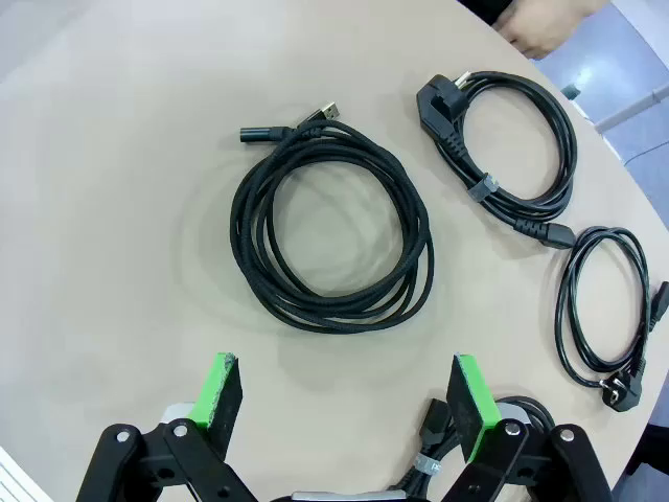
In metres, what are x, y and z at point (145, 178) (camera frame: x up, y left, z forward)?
(0.058, 0.136, 0.243)

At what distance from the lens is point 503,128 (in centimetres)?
29.4

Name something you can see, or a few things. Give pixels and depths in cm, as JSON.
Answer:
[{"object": "chunky plug", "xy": [442, 106], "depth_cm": 25.9}, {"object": "biggest coil", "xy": [332, 224], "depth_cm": 26.1}, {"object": "thin coil", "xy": [606, 315], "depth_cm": 29.5}]

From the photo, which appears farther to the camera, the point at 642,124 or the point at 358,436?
the point at 642,124

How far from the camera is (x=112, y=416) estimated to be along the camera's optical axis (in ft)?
0.725

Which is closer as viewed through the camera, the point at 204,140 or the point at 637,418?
the point at 204,140

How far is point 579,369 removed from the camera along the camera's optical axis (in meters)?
0.284

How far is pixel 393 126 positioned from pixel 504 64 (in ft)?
0.483

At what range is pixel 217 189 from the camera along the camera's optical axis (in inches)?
9.87

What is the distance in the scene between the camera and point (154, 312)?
0.235m

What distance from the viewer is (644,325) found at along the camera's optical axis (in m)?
0.297

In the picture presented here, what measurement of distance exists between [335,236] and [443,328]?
0.103 meters

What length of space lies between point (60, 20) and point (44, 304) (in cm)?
27.1

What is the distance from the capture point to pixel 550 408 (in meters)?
0.274

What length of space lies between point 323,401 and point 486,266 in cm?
15.8

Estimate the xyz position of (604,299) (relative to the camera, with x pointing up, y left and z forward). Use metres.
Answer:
(-0.038, -0.256, 0.296)

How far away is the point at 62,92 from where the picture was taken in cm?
23.7
